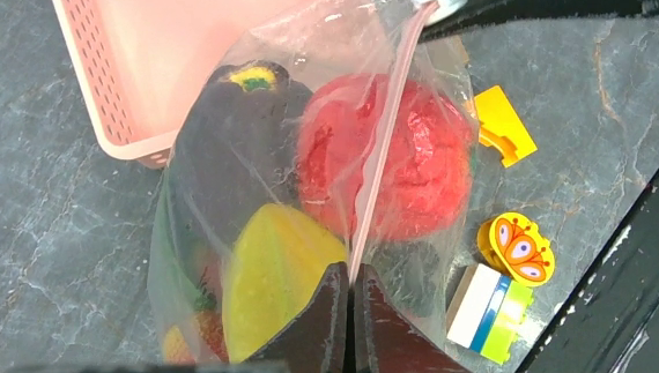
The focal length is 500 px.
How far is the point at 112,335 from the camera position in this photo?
393 millimetres

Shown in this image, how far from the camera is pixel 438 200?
0.560 ft

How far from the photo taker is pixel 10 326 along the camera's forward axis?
0.391m

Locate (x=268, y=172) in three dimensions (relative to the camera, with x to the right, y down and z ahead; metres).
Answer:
(-0.021, -0.005, 0.182)

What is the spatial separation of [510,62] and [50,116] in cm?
40.0

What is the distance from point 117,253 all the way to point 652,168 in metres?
0.471

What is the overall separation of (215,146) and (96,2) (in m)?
0.316

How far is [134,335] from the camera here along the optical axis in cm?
39.3

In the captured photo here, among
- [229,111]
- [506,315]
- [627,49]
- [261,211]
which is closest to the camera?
[261,211]

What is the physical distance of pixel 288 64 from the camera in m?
0.199

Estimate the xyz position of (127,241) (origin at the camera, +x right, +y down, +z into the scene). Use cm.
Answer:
(-16.1, 4.5, 40.8)

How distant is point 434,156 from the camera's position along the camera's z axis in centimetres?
16.9

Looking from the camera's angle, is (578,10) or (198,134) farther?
(198,134)

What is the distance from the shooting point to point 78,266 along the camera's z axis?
403mm

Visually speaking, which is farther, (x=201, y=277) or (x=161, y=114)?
(x=161, y=114)

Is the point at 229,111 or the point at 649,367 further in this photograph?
the point at 649,367

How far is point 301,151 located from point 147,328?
0.930 feet

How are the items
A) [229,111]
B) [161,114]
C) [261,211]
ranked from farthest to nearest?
1. [161,114]
2. [229,111]
3. [261,211]

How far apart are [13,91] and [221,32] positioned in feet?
0.580

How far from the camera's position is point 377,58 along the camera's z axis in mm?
168

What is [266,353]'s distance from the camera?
0.084m

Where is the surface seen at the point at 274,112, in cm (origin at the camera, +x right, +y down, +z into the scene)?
(-2.0, -2.7, 19.0)

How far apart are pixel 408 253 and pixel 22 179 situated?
0.363 metres
